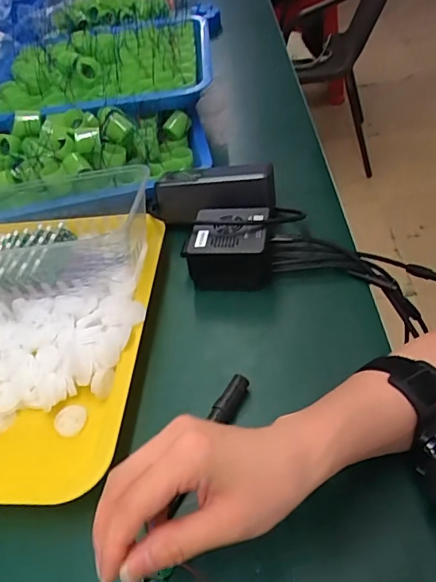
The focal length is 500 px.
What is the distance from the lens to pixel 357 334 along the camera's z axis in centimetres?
45.1

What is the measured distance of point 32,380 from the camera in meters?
0.412

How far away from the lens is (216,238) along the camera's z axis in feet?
1.585

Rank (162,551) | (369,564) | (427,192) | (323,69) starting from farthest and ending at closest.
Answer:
(323,69), (427,192), (369,564), (162,551)

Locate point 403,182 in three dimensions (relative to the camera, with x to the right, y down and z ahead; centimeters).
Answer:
(75.3, -43.7, 202.9)

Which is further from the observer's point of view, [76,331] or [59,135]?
[59,135]

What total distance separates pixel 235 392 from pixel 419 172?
194.1 cm

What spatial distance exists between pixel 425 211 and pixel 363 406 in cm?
175.0

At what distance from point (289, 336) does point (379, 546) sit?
7.89 inches

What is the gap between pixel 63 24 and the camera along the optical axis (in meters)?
1.152

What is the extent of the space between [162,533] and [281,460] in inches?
2.79

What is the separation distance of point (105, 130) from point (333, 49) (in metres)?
1.993

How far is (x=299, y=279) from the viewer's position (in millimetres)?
489

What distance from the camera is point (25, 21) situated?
1393mm

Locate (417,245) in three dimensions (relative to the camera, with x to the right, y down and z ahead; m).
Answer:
(0.720, -0.164, 1.802)

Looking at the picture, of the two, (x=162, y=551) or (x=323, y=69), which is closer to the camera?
(x=162, y=551)

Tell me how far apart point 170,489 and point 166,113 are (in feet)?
1.912

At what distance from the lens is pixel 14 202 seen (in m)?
0.612

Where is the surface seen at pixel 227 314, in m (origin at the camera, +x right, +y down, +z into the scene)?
(0.010, 0.023, 0.487)

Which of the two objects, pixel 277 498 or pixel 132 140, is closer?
pixel 277 498

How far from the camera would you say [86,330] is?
429 millimetres

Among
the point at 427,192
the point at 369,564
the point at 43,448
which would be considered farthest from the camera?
the point at 427,192

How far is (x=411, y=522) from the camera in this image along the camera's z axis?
0.305m
